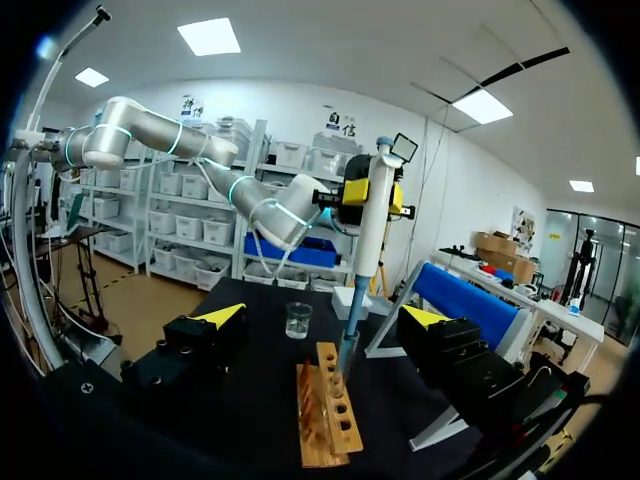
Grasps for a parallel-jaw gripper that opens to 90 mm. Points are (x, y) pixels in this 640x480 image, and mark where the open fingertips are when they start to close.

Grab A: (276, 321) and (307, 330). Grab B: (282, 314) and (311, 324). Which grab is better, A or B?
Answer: B

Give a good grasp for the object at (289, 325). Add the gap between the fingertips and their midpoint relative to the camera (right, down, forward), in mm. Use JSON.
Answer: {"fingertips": [[281, 315], [314, 321]], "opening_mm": 86, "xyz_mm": [-68, 216, 508]}

